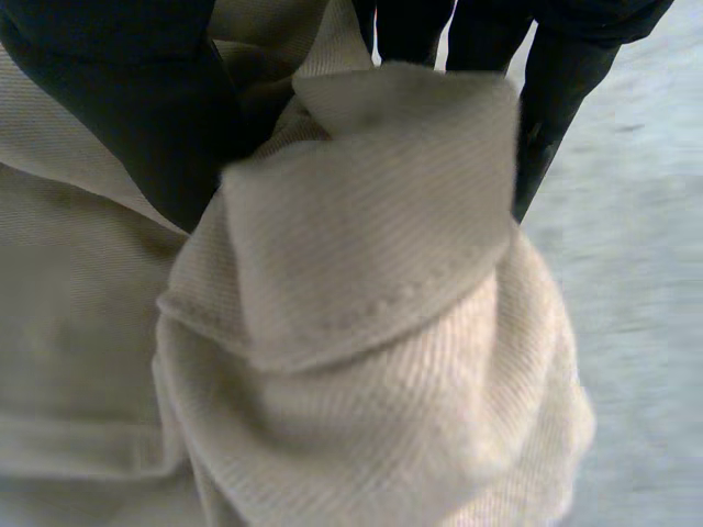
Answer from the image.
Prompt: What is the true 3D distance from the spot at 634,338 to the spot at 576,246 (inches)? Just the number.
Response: 4.8

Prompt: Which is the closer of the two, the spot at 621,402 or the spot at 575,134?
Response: spot at 621,402

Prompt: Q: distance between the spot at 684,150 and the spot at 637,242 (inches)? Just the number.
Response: 5.1

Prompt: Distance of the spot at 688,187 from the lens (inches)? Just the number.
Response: 20.3

